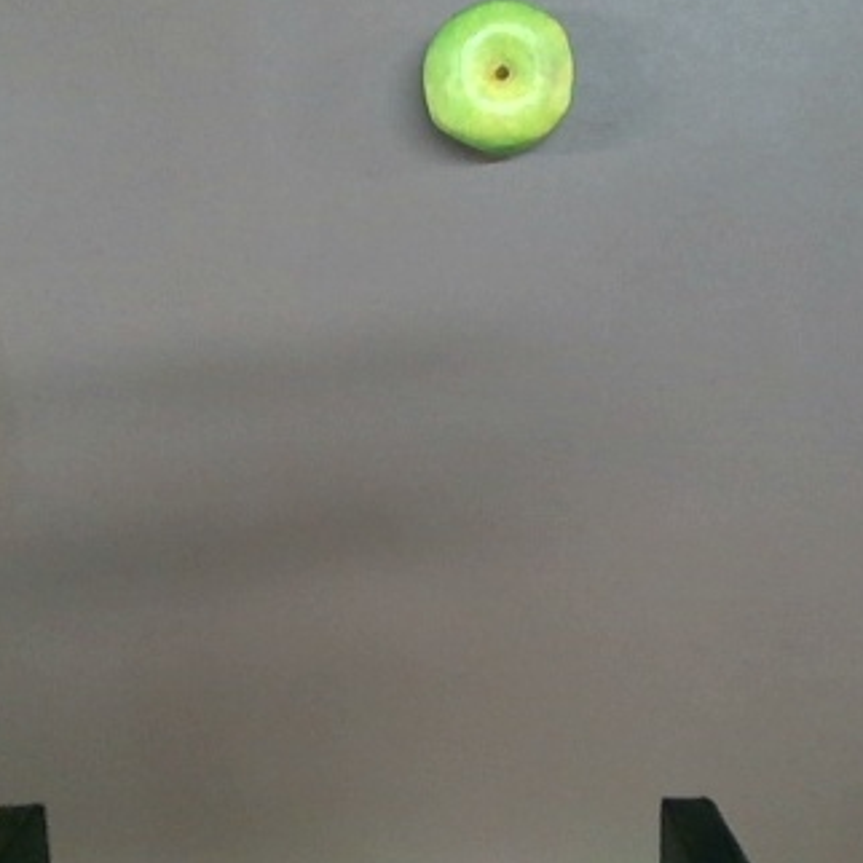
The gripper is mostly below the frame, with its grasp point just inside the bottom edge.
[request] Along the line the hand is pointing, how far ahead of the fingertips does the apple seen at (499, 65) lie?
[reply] 38.6cm forward.
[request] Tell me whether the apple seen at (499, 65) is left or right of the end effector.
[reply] The apple seen at (499, 65)? right.
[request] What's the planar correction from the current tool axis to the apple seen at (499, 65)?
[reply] It's 5.3cm right and 20.8cm up in the gripper's frame.
